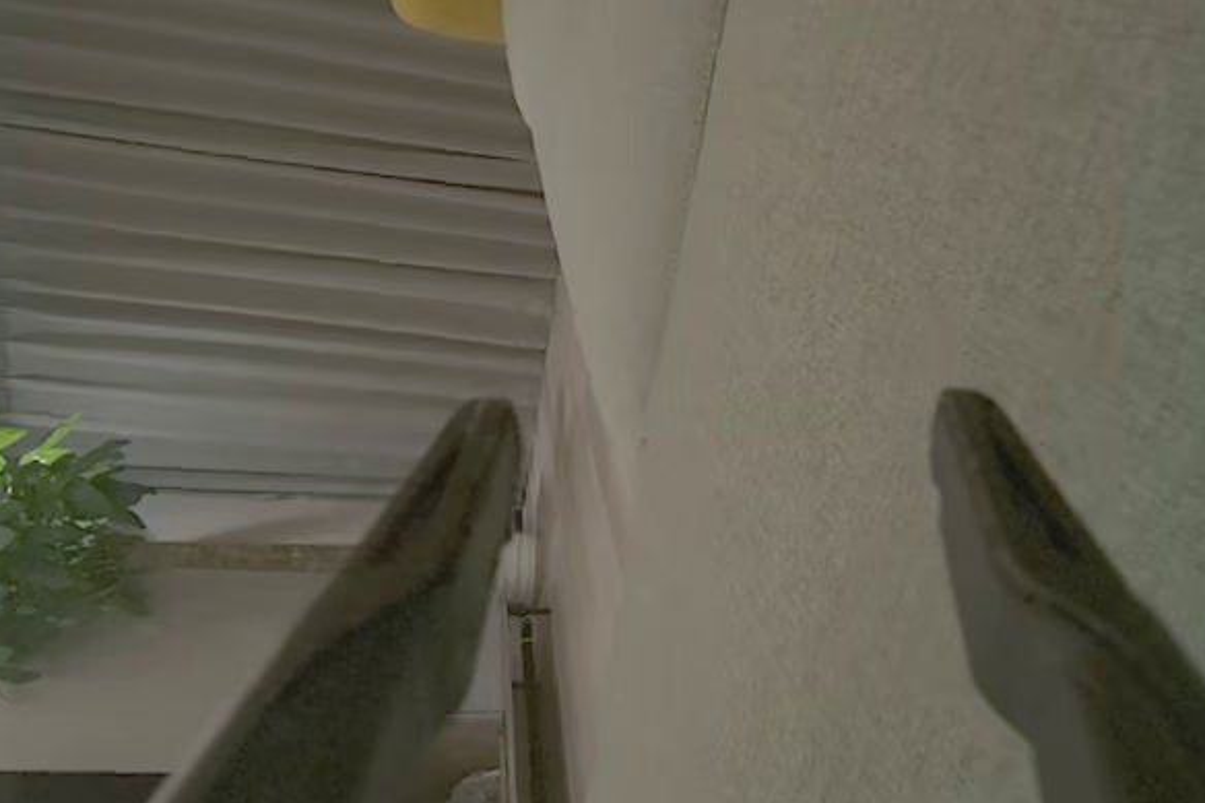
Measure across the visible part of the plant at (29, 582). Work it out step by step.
Real size ≈ 71.4 cm
Edges: (27, 448), (31, 679)
Apparent size = sqrt((31 - 27)^2 + (679 - 448)^2) = 231 px
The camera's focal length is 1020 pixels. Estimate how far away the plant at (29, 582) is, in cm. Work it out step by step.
Depth = focal length * real size / apparent size = 1020 * 71.4 / 231 = 315.3 cm
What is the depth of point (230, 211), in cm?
365.6
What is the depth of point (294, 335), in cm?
388.1
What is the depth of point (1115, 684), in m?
0.07
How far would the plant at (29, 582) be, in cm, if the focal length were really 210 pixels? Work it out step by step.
Depth = focal length * real size / apparent size = 210 * 71.4 / 231 = 64.9 cm
